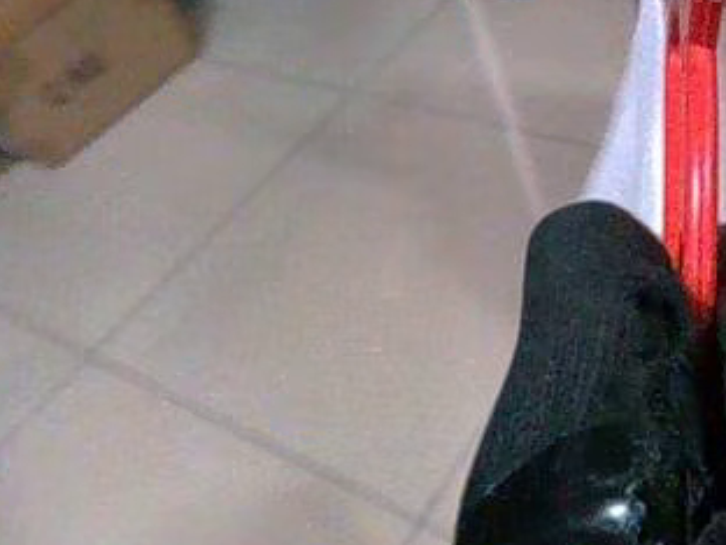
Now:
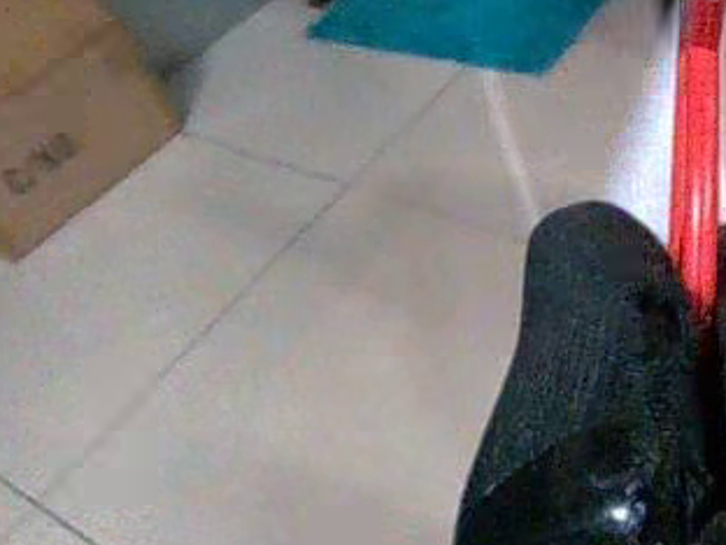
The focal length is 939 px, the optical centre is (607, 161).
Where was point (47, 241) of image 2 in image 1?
[79, 151]
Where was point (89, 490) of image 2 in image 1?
[135, 343]
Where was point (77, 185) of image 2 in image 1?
[105, 101]
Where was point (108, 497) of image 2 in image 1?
[152, 347]
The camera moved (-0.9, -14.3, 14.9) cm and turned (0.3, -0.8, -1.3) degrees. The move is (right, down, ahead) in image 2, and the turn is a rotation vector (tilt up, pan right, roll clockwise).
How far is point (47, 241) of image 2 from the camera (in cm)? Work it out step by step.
Same point in image 1: (79, 151)
Lens distortion: small
Corrected for the turn = (79, 151) rotated by (-0.3, 0.8, 1.3) degrees = (96, 144)
Parallax in y = 144 - 241 = -97 px
Pixels from centre = 144 - 161 = -17 px
Depth = (focal length * move down - pixels from centre * move ahead) / parallax = (939 * (-14.3) - (-17) * 14.9) / (-97) = (-13427.7 - (-253.3)) / (-97) = -13174.4 / (-97) = 135.8 cm
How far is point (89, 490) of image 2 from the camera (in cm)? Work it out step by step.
Same point in image 1: (135, 343)
Lens distortion: small
Corrected for the turn = (135, 343) rotated by (-0.3, 0.8, 1.3) degrees = (147, 336)
Parallax in y = 336 - 490 = -154 px
Pixels from centre = 336 - 161 = 175 px
Depth = (focal length * move down - pixels from centre * move ahead) / parallax = (939 * (-14.3) - 175 * 14.9) / (-154) = (-13427.7 - 2607.5) / (-154) = -16035.2 / (-154) = 104.1 cm
